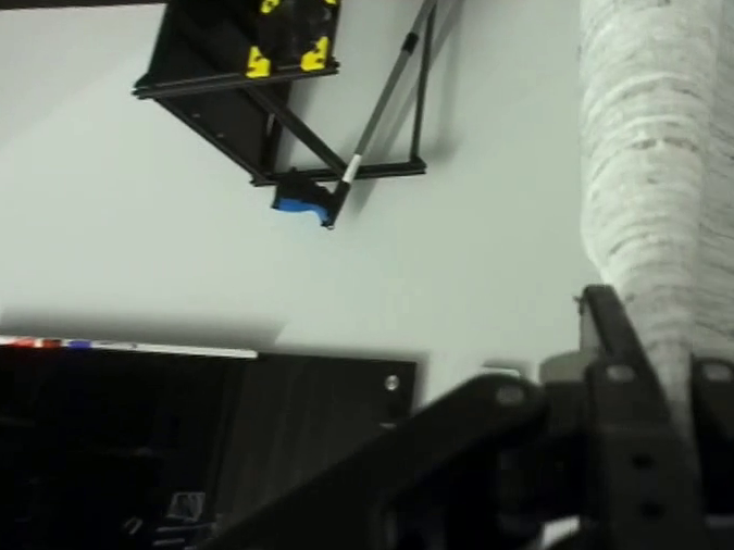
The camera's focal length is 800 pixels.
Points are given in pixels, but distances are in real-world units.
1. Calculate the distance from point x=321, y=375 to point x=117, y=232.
They're about 0.6 m apart.
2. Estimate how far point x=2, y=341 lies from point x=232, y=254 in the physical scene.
Around 0.5 m, point to point.
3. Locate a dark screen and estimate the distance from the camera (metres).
x=44, y=484, 1.7 m
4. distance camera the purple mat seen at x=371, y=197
I can't spot any purple mat.
